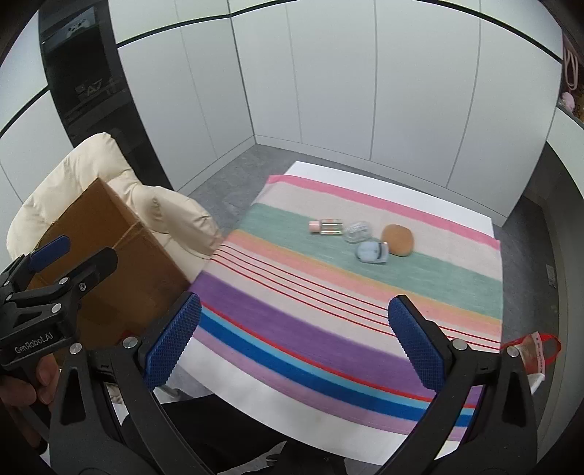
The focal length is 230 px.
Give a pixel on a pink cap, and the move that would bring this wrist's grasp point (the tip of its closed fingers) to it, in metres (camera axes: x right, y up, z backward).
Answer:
[314,226], offset (0.037, 0.043, -0.282)

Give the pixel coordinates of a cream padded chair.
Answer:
(91, 168)

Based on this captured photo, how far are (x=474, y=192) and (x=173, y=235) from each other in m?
1.34

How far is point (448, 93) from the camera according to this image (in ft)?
2.23

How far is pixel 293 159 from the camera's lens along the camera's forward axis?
4.732 feet

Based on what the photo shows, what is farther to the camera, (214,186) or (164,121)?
(214,186)

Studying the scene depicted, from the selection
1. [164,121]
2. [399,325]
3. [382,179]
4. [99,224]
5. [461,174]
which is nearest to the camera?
[399,325]

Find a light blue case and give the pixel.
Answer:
[371, 252]

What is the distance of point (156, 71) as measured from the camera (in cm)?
76.7

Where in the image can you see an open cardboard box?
[120, 263]

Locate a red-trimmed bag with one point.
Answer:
(536, 347)

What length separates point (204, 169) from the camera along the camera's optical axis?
4.459 feet

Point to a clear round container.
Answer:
(356, 231)

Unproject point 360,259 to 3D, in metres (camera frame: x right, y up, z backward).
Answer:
(0.116, -0.050, -0.371)

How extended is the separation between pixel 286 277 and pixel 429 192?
3.646 feet

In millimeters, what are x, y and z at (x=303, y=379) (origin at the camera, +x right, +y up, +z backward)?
(14, -205, -259)

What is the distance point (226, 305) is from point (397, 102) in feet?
3.59

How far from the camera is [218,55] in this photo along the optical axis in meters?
1.01

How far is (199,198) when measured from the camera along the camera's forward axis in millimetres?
1292

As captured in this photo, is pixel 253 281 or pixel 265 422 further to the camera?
pixel 253 281

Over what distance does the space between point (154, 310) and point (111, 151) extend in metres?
0.50

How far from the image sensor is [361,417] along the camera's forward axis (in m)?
0.21

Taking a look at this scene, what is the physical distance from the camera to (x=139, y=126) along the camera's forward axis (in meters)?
0.85
